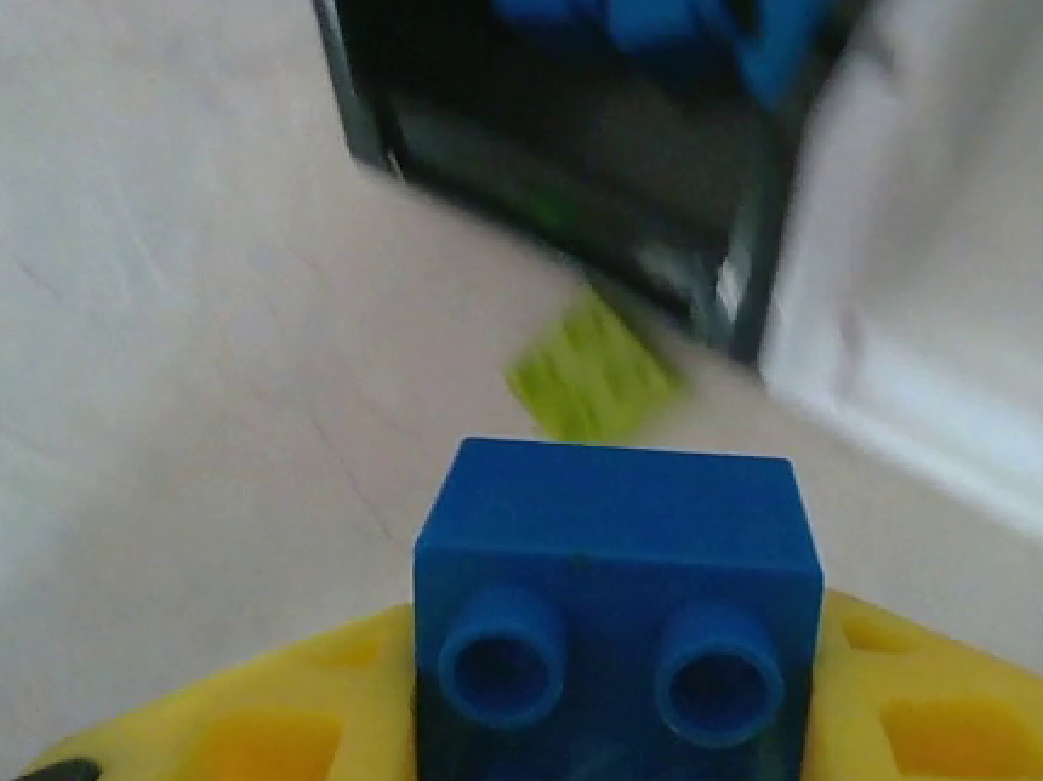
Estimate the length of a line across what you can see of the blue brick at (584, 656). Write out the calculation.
Physical size ≈ 3.1 cm
Edges: (418, 656), (811, 656)
Size in the image = 811 - 418 = 393 px
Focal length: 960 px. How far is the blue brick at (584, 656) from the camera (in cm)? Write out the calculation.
Distance from the camera = focal length * physical size / size in the image = 960 * 3.1 / 393 = 7.6 cm
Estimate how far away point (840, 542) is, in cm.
21.6
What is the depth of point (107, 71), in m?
0.33
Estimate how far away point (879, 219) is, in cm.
16.5
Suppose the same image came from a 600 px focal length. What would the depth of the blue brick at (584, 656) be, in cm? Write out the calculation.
Distance from the camera = focal length * physical size / size in the image = 600 * 3.1 / 393 = 4.7 cm
